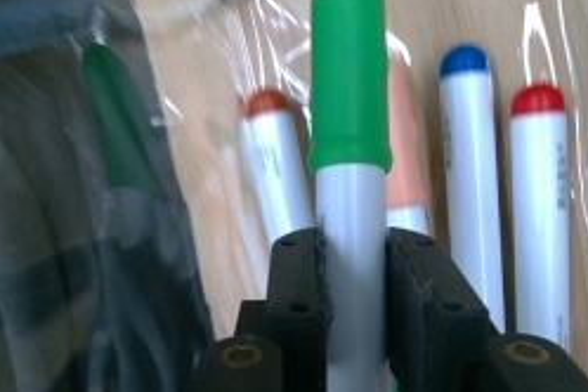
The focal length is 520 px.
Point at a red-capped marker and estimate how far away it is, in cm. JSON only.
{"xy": [541, 178], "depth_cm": 14.3}
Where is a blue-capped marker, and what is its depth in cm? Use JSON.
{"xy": [466, 164], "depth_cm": 15.2}
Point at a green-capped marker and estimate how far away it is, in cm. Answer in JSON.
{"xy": [350, 128], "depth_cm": 11.2}
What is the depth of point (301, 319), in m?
0.08
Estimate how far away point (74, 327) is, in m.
0.21
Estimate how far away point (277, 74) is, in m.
0.18
